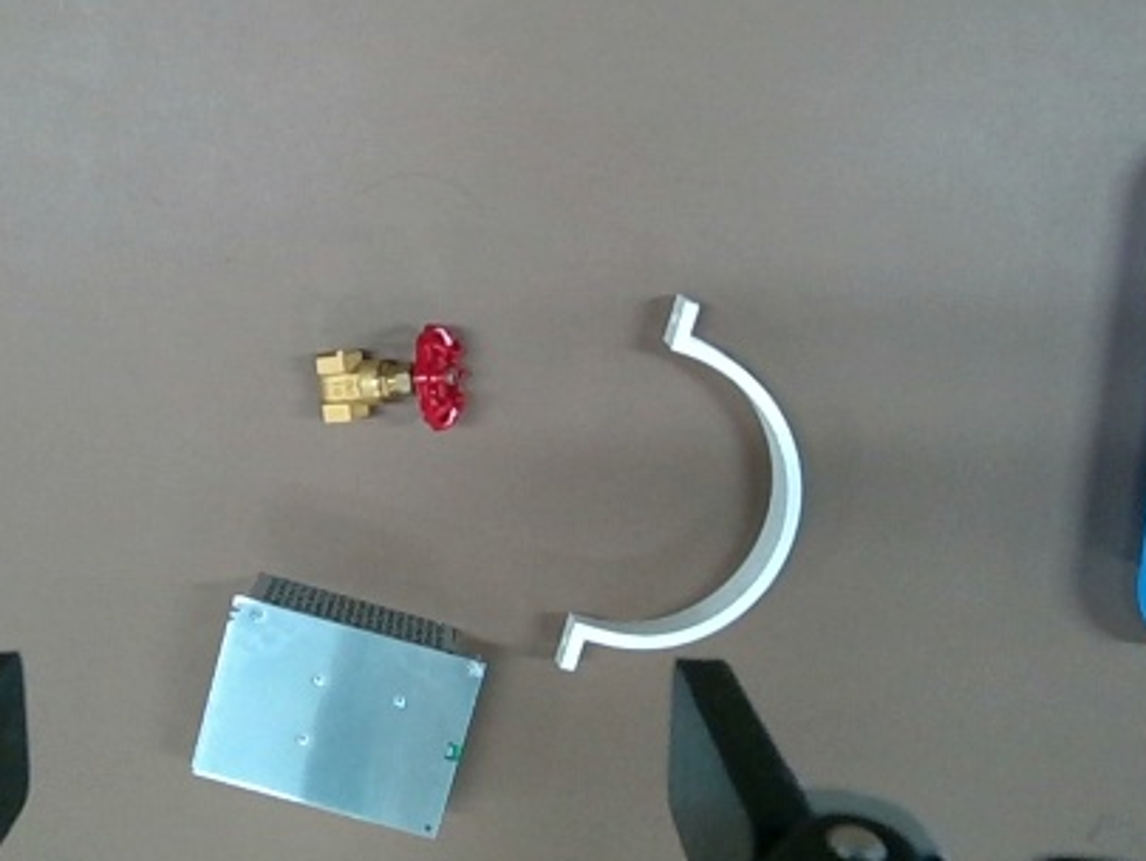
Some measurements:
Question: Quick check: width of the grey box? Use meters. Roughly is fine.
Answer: 0.13 meters

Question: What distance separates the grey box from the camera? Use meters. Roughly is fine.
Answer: 0.55 meters

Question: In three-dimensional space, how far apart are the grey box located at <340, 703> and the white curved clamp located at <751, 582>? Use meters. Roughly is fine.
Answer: 0.22 meters

